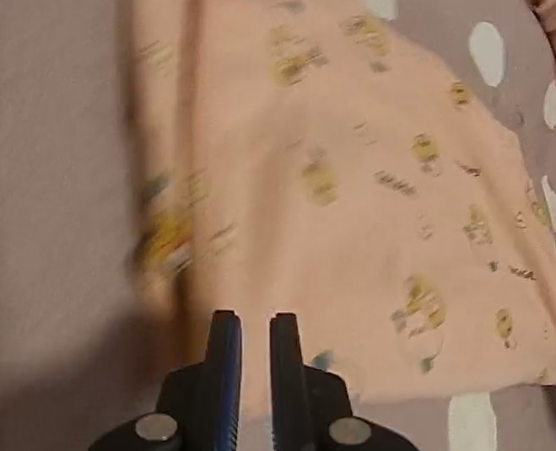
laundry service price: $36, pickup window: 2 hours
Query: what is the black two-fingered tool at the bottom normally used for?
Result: grasping and picking things up
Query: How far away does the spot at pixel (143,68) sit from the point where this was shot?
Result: Approx. 0.171 metres
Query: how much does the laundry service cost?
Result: the laundry service costs $36.
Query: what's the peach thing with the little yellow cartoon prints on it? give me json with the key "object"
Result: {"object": "piece of printed fabric, maybe a garment"}
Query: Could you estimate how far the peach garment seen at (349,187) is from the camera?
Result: Approx. 0.227 metres
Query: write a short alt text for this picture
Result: gripper above printed fabric on a bed-like surface
